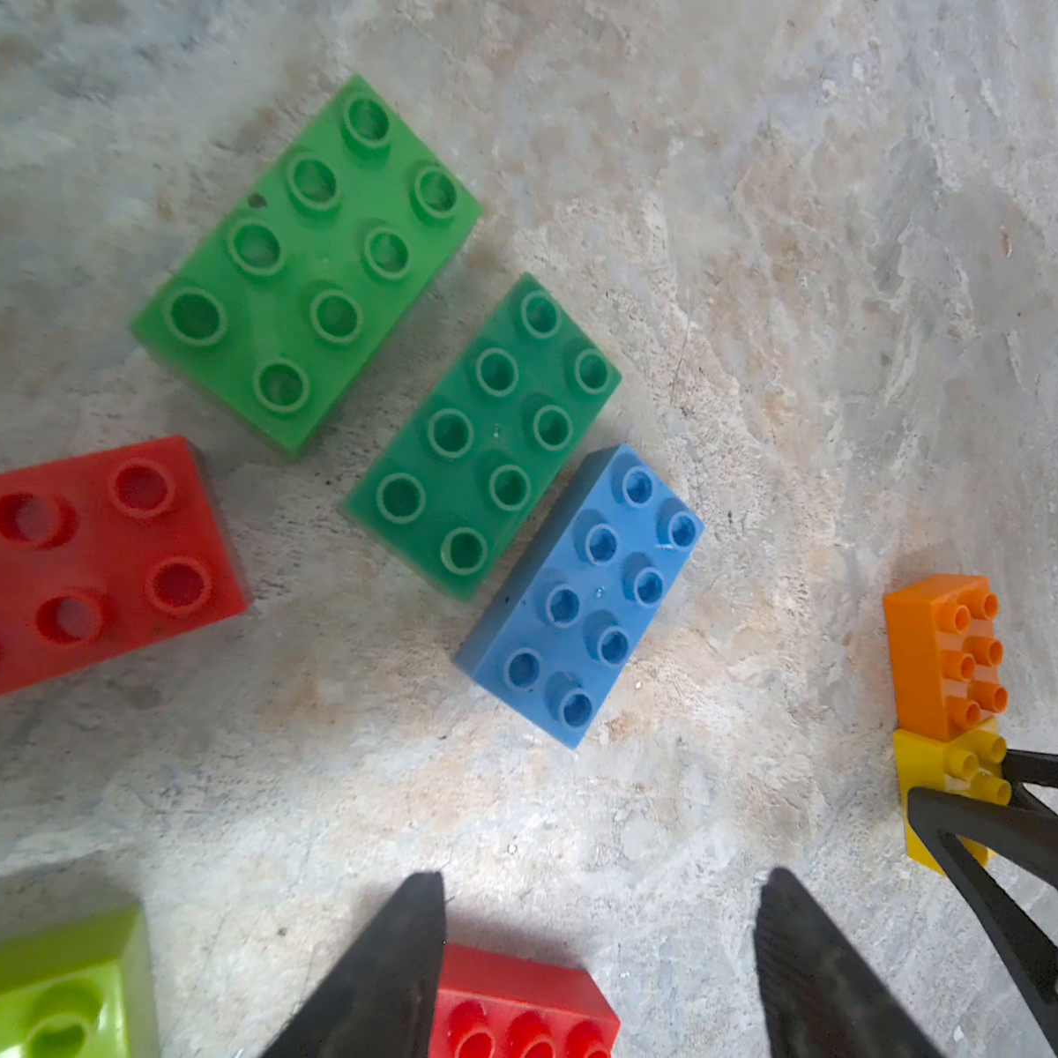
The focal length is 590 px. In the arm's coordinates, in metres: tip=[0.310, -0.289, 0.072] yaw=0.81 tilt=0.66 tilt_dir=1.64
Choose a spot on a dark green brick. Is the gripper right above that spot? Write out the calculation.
Dark green brick: at (483, 440)
Where the gripper would land: (496, 775)
Error right in the picture ≈ -0.009 m
Error up in the picture ≈ 0.073 m
Picture right, in the arm's axes = (cos(yaw), sin(yaw)) = (cos(0.81), sin(0.81)) = (0.689, 0.724)
Picture up, in the arm's axes = (-sin(yaw), cos(yaw)) = (-0.724, 0.689)
Move = error right · picture right + error up · picture up = -0.009 · (0.689, 0.724) + 0.073 · (-0.724, 0.689) = (-0.059, 0.044) m
New position = tip + move = (0.310, -0.289) + (-0.059, 0.044) = (0.251, -0.245) m
Length of the move = √((-0.059)² + 0.044²) = 0.074 m
Lined up (within 0.02 m)? 0.074 ≥ 0.02, so no
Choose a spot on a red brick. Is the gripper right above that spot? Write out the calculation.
Red brick: at (522, 1003)
Where the gripper would land: (496, 775)
Error right in the picture ≈ 0.002 m
Error up in the picture ≈ -0.046 m
Picture right, in the arm's axes = (cos(yaw), sin(yaw)) = (cos(0.81), sin(0.81)) = (0.689, 0.724)
Picture up, in the arm's axes = (-sin(yaw), cos(yaw)) = (-0.724, 0.689)
Move = error right · picture right + error up · picture up = 0.002 · (0.689, 0.724) + (-0.046) · (-0.724, 0.689) = (0.035, -0.030) m
New position = tip + move = (0.310, -0.289) + (0.035, -0.030) = (0.345, -0.319) m
Length of the move = √(0.035² + (-0.030)²) = 0.046 m
Lined up (within 0.02 m)? 0.046 ≥ 0.02, so no
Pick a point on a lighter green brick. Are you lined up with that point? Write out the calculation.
Lighter green brick: at (304, 265)
Where the gripper would land: (496, 775)
Error right in the picture ≈ -0.042 m
Error up in the picture ≈ 0.099 m
Picture right, in the arm's axes = (cos(yaw), sin(yaw)) = (cos(0.81), sin(0.81)) = (0.689, 0.724)
Picture up, in the arm's axes = (-sin(yaw), cos(yaw)) = (-0.724, 0.689)
Move = error right · picture right + error up · picture up = -0.042 · (0.689, 0.724) + 0.099 · (-0.724, 0.689) = (-0.101, 0.038) m
New position = tip + move = (0.310, -0.289) + (-0.101, 0.038) = (0.209, -0.251) m
Length of the move = √((-0.101)² + 0.038²) = 0.108 m
Lined up (within 0.02 m)? 0.108 ≥ 0.02, so no
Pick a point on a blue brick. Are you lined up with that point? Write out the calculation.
Blue brick: at (579, 597)
Where the gripper would land: (496, 775)
Error right in the picture ≈ 0.012 m
Error up in the picture ≈ 0.041 m
Picture right, in the arm's axes = (cos(yaw), sin(yaw)) = (cos(0.81), sin(0.81)) = (0.689, 0.724)
Picture up, in the arm's axes = (-sin(yaw), cos(yaw)) = (-0.724, 0.689)
Move = error right · picture right + error up · picture up = 0.012 · (0.689, 0.724) + 0.041 · (-0.724, 0.689) = (-0.021, 0.037) m
New position = tip + move = (0.310, -0.289) + (-0.021, 0.037) = (0.289, -0.252) m
Length of the move = √((-0.021)² + 0.037²) = 0.043 m
Lined up (within 0.02 m)? 0.043 ≥ 0.02, so no
